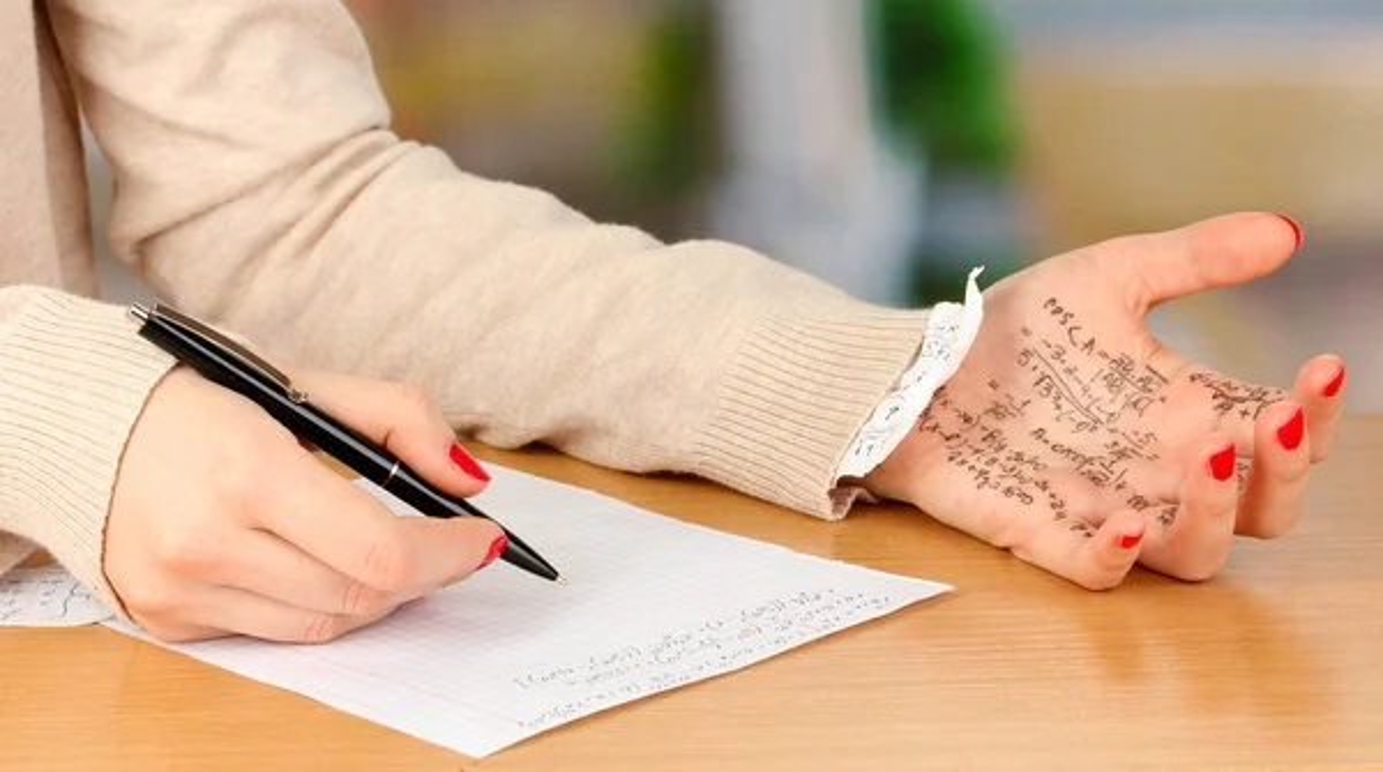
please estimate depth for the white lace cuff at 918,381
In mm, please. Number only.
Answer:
879
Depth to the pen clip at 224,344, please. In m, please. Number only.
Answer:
0.793
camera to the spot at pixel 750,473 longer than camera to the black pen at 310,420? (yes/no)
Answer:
Yes.
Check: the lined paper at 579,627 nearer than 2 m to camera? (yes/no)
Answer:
Yes.
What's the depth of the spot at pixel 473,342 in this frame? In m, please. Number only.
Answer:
0.986
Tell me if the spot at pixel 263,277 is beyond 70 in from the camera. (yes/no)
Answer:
No.
